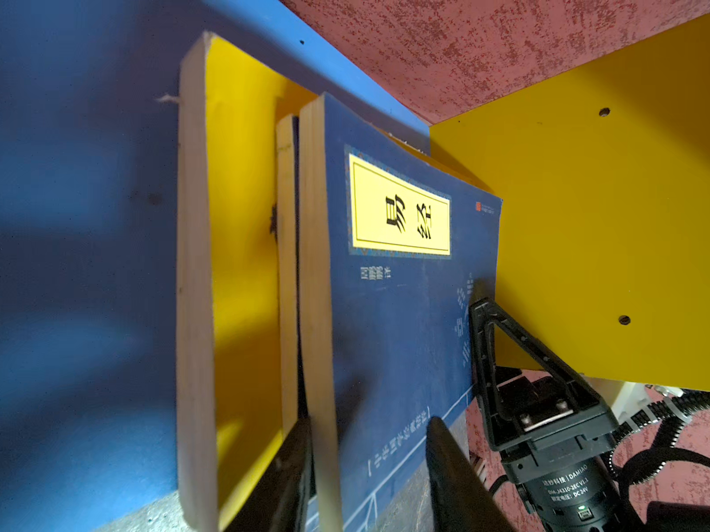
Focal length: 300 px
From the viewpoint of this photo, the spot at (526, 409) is seventeen centimetres away.
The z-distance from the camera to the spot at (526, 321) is twenty-two centimetres.
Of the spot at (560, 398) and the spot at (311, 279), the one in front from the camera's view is the spot at (311, 279).
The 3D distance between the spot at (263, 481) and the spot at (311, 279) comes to five centimetres.
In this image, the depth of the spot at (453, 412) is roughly sixteen centimetres.
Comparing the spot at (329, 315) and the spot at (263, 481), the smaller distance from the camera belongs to the spot at (263, 481).
